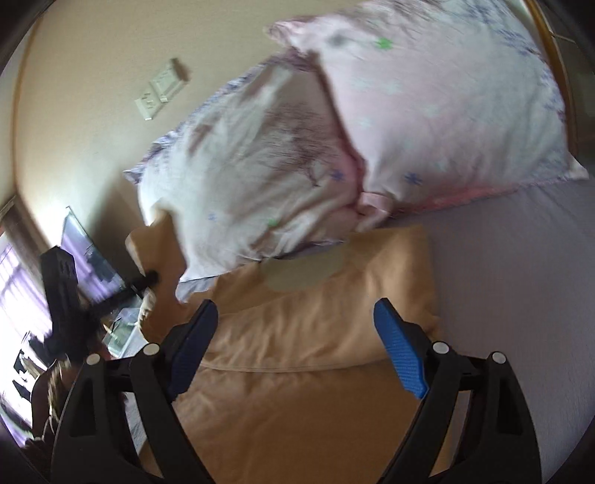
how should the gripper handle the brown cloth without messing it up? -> pinch it gently by an edge and move slowly so it doesn't bunch up or wrinkle.
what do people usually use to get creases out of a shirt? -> an iron or a steamer
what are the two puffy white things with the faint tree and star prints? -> they're pillows in printed pillowcases.
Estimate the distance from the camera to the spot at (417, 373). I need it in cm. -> 6.5
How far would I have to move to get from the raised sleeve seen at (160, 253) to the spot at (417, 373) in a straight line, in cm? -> 29.5
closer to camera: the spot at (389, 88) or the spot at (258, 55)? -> spot at (389, 88)
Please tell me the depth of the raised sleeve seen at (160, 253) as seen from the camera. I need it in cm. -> 25.9
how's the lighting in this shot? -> fairly dim, with a bright window at the left
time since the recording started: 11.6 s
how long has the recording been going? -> it's been going for 11.6 seconds.
